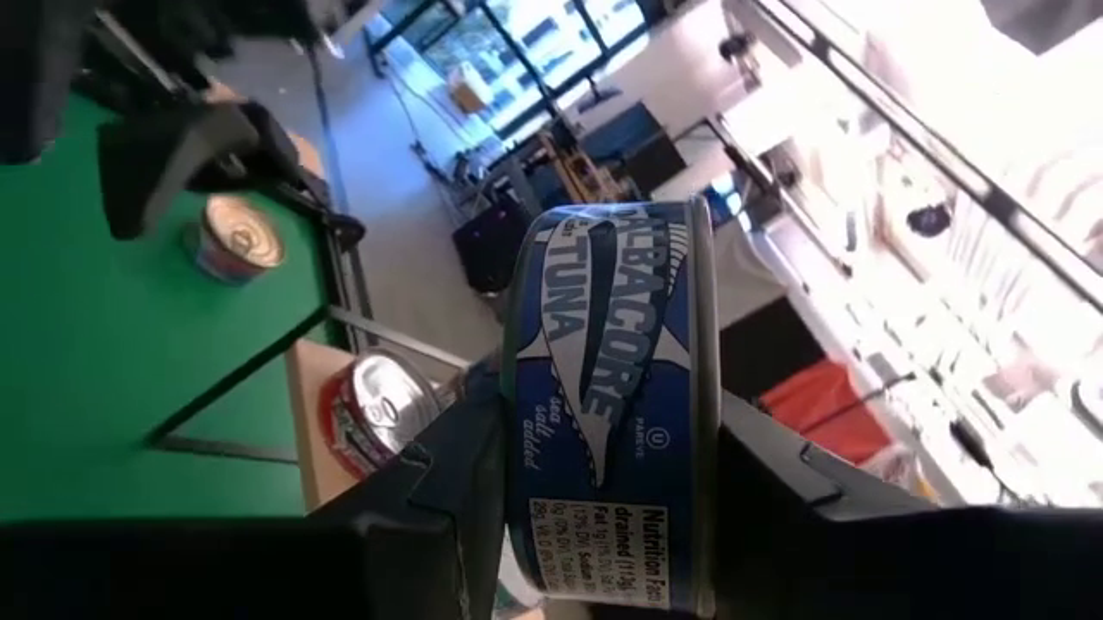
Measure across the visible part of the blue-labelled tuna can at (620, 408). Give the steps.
True size: about 3.2 cm
Opposite edges: (509, 408), (717, 408)
Apparent size = 717 - 509 = 208 px
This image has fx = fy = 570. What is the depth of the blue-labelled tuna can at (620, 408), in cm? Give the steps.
Depth = focal length * true size / apparent size = 570 * 3.2 / 208 = 8.8 cm
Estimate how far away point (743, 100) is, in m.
4.514
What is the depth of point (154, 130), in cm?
23.7
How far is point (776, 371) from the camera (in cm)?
453.4
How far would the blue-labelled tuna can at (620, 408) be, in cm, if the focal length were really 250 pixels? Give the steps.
Depth = focal length * true size / apparent size = 250 * 3.2 / 208 = 3.8 cm
